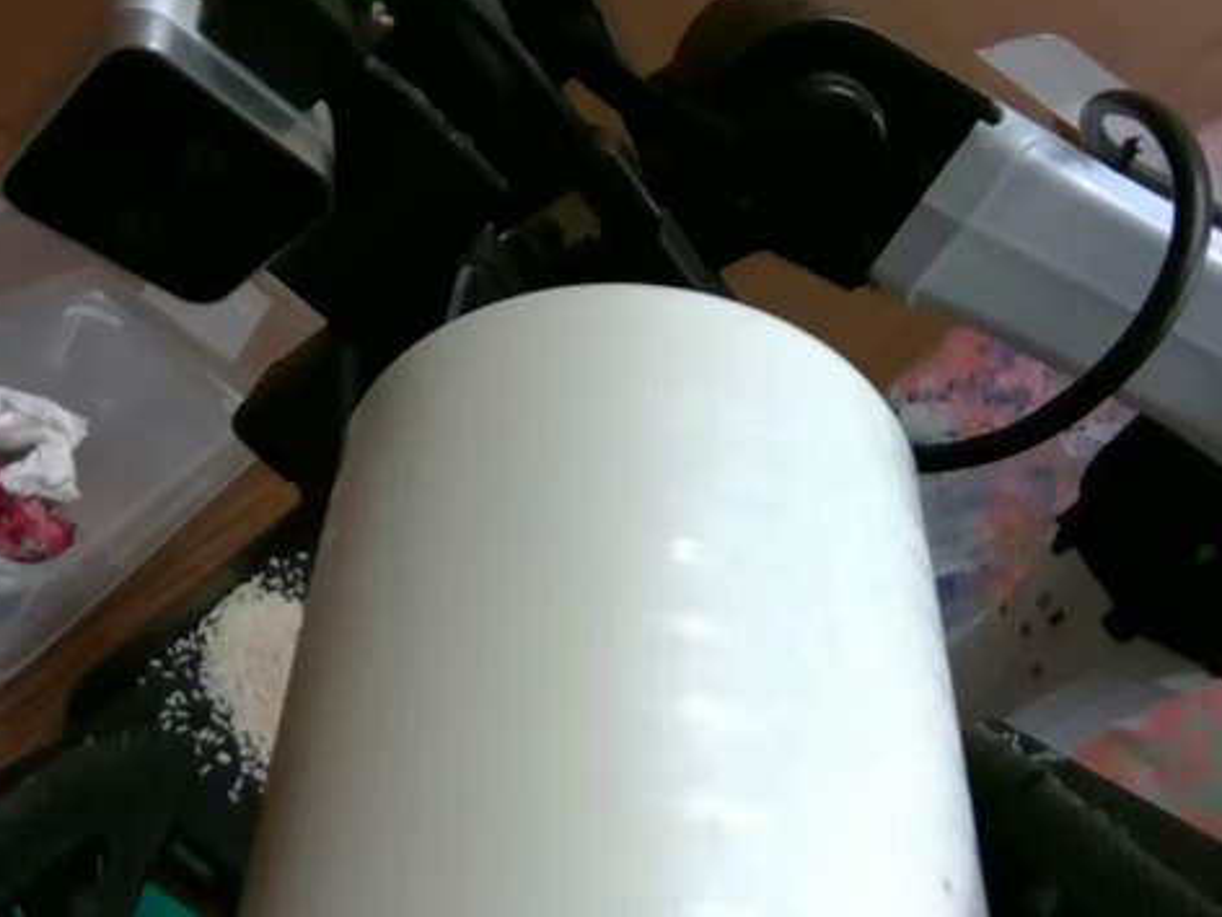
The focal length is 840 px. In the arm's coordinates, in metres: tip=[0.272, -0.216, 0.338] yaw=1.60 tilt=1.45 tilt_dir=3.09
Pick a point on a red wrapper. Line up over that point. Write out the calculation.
Red wrapper: pixel (22, 527)
Going straight down, the gripper lands at: (553, 751)
Gap right in the image ≈ -0.112 m
Gap up in the image ≈ 0.266 m
Image right, in the arm's axes = (cos(yaw), sin(yaw)) = (cos(1.60), sin(1.60)) = (-0.029, 1.000)
Image up, in the arm's axes = (-sin(yaw), cos(yaw)) = (-1.000, -0.029)
Move = gap right × image right + gap up × image up = -0.112 × (-0.029, 1.000) + 0.266 × (-1.000, -0.029) = (-0.263, -0.120) m
Goal = tip + move = (0.272, -0.216) + (-0.263, -0.120) = (0.009, -0.336) m
Distance to move = √((-0.263)² + (-0.120)²) = 0.289 m
Lined up already (within 0.02 m)? 0.289 ≥ 0.02, so no
